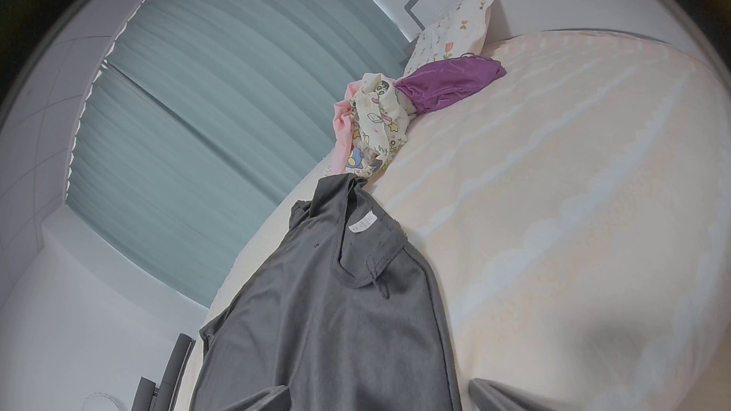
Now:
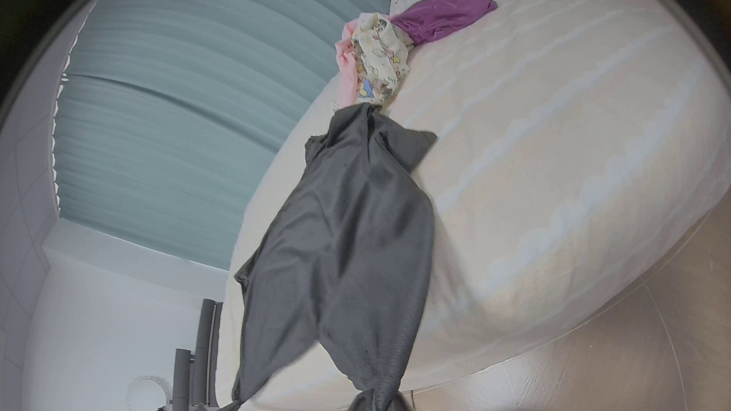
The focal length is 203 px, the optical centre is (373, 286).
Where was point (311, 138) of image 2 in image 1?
[298, 203]
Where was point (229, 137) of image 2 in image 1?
[237, 180]
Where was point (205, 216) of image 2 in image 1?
[199, 251]
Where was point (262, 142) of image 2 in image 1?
[266, 191]
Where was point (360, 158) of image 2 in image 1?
[332, 241]
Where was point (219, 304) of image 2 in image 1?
[193, 344]
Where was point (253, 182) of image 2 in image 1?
[252, 229]
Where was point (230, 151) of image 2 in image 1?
[235, 194]
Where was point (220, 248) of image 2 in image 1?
[208, 286]
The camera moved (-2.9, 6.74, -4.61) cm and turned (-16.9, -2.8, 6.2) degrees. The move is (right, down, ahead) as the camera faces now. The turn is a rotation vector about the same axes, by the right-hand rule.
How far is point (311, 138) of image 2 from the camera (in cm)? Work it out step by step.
Same point in image 1: (298, 203)
Lens distortion: too large to triangulate
Depth by eye: about 40.9 cm
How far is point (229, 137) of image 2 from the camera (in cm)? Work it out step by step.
Same point in image 1: (237, 180)
Lens distortion: too large to triangulate
Depth by eye: about 113.9 cm
